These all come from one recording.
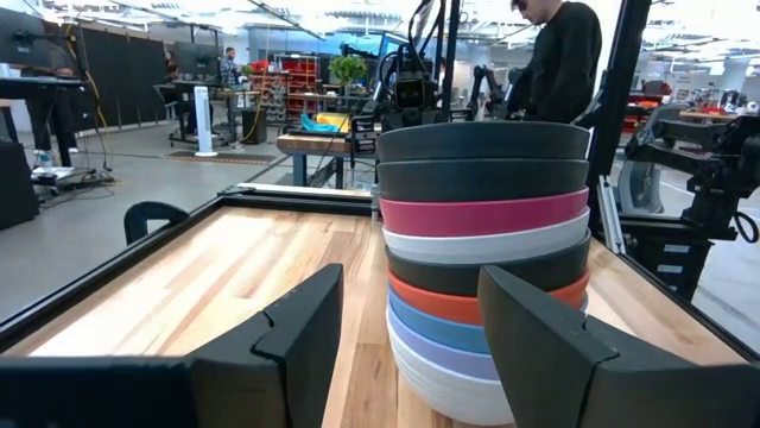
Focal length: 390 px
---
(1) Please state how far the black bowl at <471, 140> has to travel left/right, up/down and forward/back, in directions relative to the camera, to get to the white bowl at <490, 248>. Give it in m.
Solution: 0.011 metres to the right, 0.060 metres down, 0.002 metres forward
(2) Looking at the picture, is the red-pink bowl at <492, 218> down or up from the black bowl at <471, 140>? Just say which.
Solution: Down
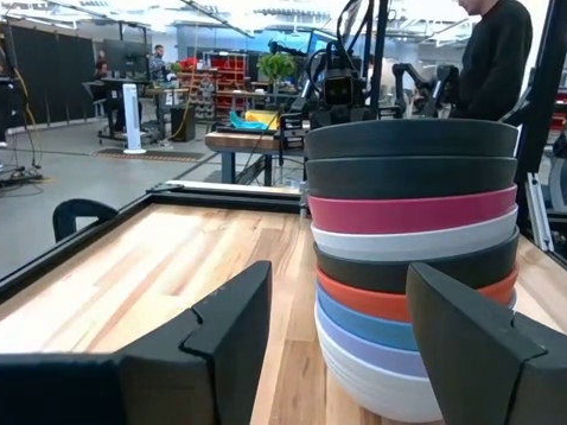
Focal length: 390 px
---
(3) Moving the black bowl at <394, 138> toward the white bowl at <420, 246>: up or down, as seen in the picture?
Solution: Down
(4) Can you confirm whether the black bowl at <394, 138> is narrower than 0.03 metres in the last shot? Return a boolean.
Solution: True
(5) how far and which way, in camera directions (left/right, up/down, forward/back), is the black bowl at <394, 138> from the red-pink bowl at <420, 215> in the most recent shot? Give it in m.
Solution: 0.015 metres to the left, 0.043 metres up, 0.000 metres forward
